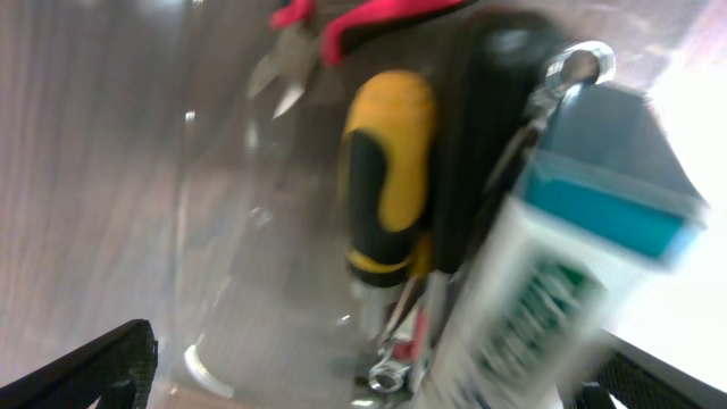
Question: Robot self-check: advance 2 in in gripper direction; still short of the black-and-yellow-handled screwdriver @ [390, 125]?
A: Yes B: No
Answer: B

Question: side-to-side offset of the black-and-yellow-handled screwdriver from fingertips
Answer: Right 0.3 in.

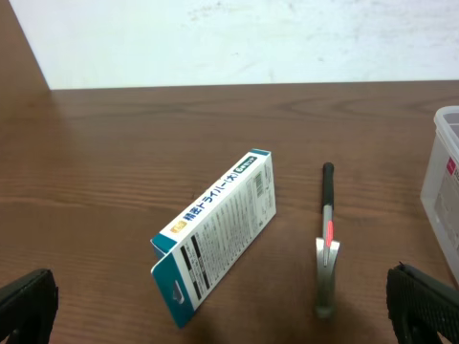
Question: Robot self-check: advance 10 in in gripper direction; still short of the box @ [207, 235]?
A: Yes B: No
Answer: B

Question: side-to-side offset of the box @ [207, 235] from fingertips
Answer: Left 0.7 in.

